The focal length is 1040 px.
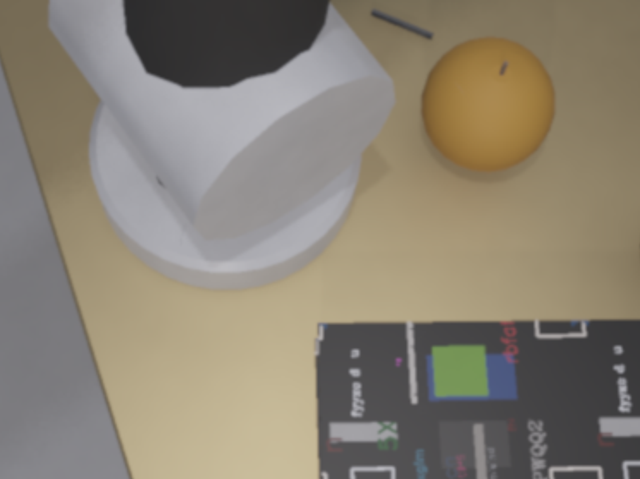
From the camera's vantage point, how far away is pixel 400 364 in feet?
1.673

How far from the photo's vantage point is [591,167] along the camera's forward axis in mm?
588

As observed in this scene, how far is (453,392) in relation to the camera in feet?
1.662

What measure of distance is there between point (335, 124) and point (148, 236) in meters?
0.126

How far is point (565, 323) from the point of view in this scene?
0.523m

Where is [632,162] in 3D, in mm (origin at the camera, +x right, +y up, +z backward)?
(177, 44, -591)

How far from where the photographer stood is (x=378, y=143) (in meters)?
0.585

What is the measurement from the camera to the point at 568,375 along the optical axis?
51.3 centimetres

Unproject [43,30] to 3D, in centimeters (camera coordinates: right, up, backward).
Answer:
(-15.6, 11.8, -59.8)

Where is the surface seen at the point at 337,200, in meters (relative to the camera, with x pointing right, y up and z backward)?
(0.009, 0.020, -0.533)

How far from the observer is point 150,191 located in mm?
529

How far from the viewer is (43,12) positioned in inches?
23.71

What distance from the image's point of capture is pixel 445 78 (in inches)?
21.24
